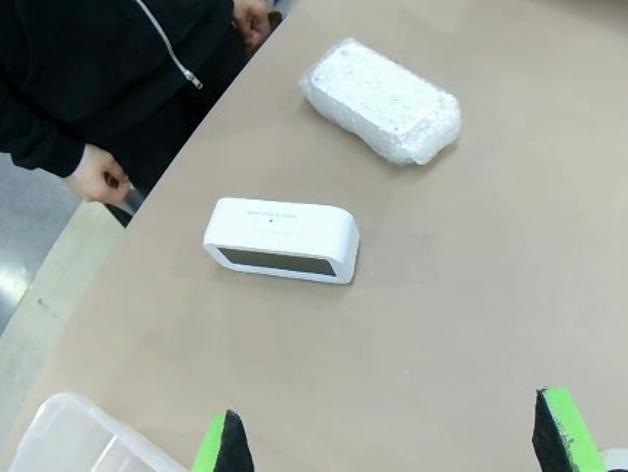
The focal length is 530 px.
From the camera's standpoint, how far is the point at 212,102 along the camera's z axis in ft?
2.607

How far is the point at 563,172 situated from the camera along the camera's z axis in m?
0.489

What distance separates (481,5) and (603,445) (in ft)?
1.733

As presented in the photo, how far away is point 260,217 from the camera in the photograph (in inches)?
18.44

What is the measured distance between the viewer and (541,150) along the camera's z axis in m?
0.505

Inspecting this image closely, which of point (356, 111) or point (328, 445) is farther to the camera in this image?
point (356, 111)

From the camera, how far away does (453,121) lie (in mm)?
500

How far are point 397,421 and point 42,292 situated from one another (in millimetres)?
1649

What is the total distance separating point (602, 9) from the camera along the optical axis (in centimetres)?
56.0

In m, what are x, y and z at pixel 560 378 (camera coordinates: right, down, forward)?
(0.214, 0.124, 0.414)

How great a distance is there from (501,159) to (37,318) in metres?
1.691

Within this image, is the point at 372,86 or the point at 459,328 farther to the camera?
the point at 372,86

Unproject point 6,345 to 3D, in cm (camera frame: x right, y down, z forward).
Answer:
(-112.3, 37.9, 166.2)

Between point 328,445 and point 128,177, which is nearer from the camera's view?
point 328,445

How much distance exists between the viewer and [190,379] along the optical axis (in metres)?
0.498

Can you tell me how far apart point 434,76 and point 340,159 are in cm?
14.9

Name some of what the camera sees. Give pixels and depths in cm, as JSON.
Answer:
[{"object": "plain white unwrapped clock", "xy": [280, 239], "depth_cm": 45.5}, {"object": "bubble-wrapped clock", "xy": [383, 104], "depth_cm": 50.9}]

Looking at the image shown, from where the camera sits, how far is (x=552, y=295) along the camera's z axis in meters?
0.445
